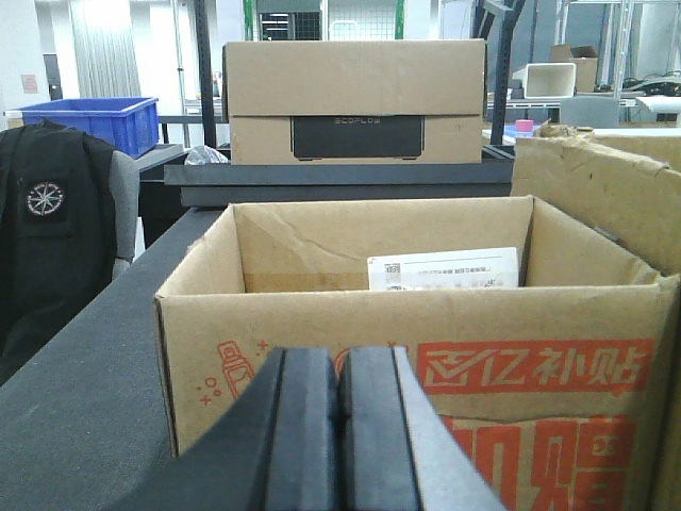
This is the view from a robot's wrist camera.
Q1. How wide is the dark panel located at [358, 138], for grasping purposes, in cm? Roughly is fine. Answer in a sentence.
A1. For the dark panel located at [358, 138], the width is 7 cm.

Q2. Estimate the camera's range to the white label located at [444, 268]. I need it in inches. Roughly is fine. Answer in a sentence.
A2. The white label located at [444, 268] appears at a camera distance of 14 in.

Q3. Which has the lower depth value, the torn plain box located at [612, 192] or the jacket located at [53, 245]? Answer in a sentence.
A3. Looking at the torn plain box located at [612, 192] and the jacket located at [53, 245], what sits nearer the lens is the torn plain box.

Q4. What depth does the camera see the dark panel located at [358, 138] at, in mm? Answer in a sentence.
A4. The dark panel located at [358, 138] is at a depth of 963 mm.

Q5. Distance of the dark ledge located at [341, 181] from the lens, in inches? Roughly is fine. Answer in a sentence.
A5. The dark ledge located at [341, 181] is at a depth of 37 in.

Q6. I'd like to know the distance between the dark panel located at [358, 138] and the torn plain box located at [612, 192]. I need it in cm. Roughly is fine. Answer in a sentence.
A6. Measured in 3D, the distance from the dark panel located at [358, 138] to the torn plain box located at [612, 192] is 70 cm.

